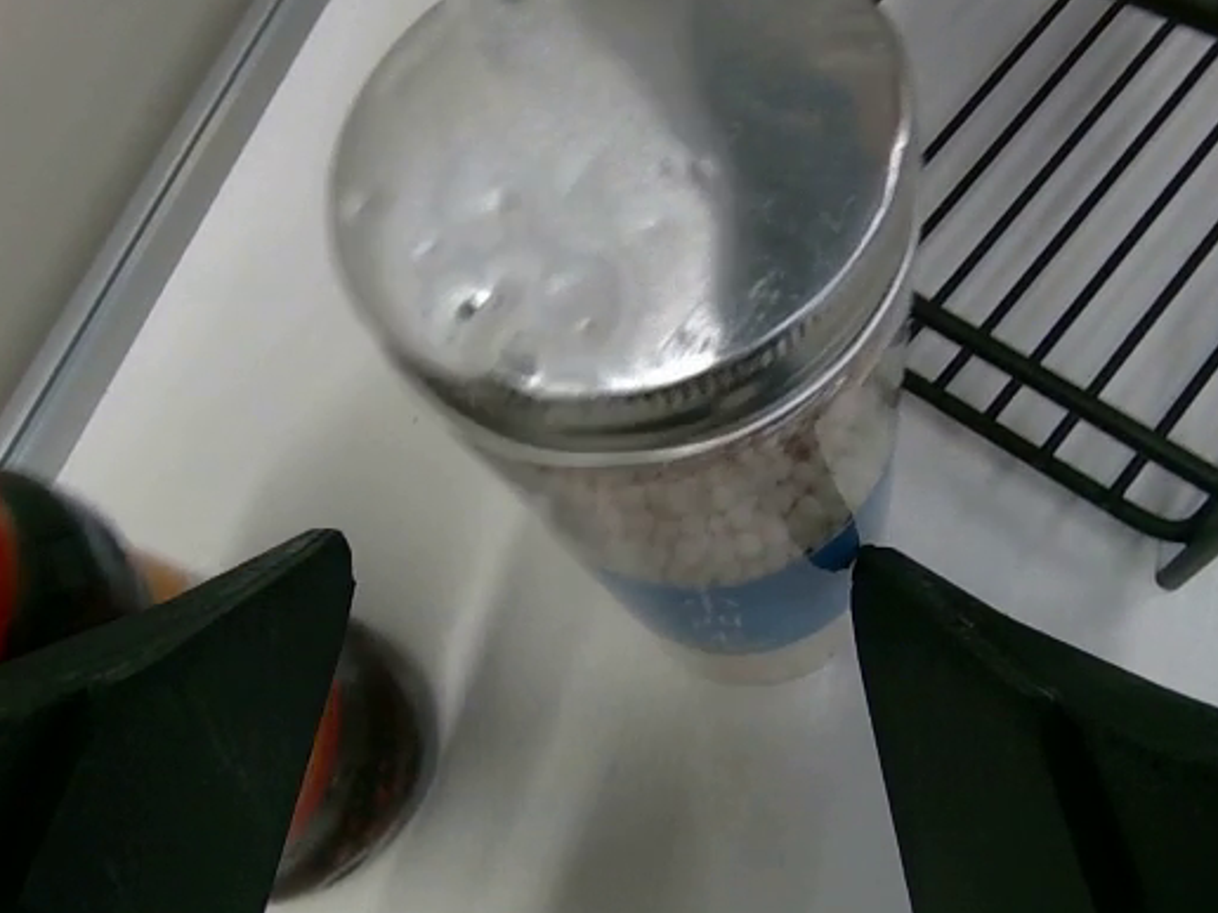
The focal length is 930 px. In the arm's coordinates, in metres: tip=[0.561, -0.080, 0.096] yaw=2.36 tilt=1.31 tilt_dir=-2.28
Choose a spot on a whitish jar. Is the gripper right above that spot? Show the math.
Whitish jar: at (626, 171)
Spot straight below the gripper: (597, 565)
Error right in the picture: about 0.024 m
Error up in the picture: about 0.011 m
Picture right, in the arm's axes = (cos(yaw), sin(yaw)) = (cos(2.36), sin(2.36)) = (-0.710, 0.704)
Picture up, in the arm's axes = (-sin(yaw), cos(yaw)) = (-0.704, -0.710)
Move = error right * picture right + error up * picture up = 0.024 * (-0.710, 0.704) + 0.011 * (-0.704, -0.710) = (-0.025, 0.009) m
Target = tip + move = (0.561, -0.080) + (-0.025, 0.009) = (0.536, -0.071) m
Distance to move = sqrt((-0.025)^2 + 0.009^2) = 0.027 m
Lined up (within 0.02 m)? 0.027 >= 0.02, so no
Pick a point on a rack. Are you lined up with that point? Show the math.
Rack: at (1157, 251)
Spot straight below the gripper: (597, 565)
Error right in the picture: about 0.118 m
Error up in the picture: about 0.095 m
Picture right, in the arm's axes = (cos(yaw), sin(yaw)) = (cos(2.36), sin(2.36)) = (-0.710, 0.704)
Picture up, in the arm's axes = (-sin(yaw), cos(yaw)) = (-0.704, -0.710)
Move = error right * picture right + error up * picture up = 0.118 * (-0.710, 0.704) + 0.095 * (-0.704, -0.710) = (-0.151, 0.016) m
Target = tip + move = (0.561, -0.080) + (-0.151, 0.016) = (0.410, -0.064) m
Distance to move = sqrt((-0.151)^2 + 0.016^2) = 0.152 m
Lined up (within 0.02 m)? 0.152 >= 0.02, so no
